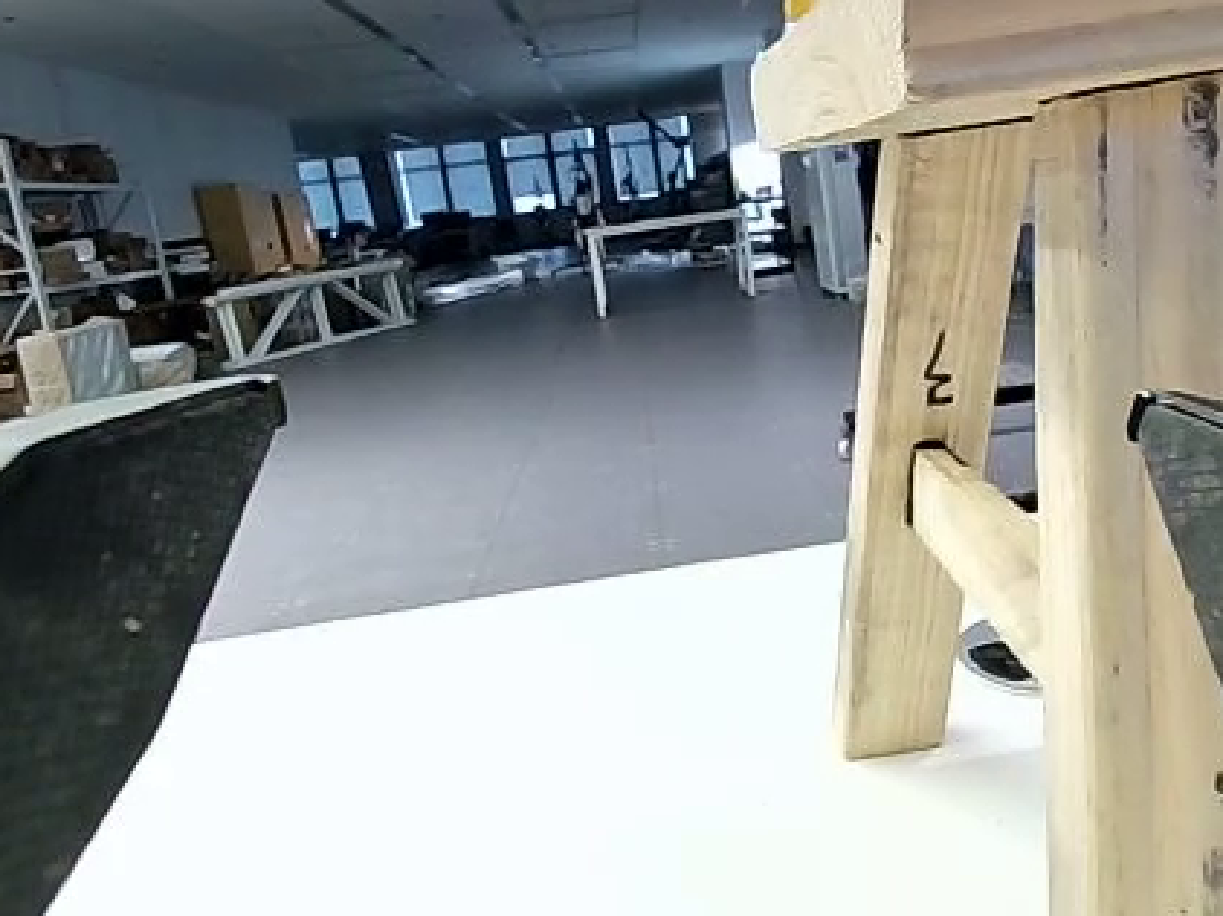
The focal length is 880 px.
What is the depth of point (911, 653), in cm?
29.1
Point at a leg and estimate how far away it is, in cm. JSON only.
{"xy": [954, 186], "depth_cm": 22.8}
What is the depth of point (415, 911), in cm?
26.7
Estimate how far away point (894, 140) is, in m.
0.23
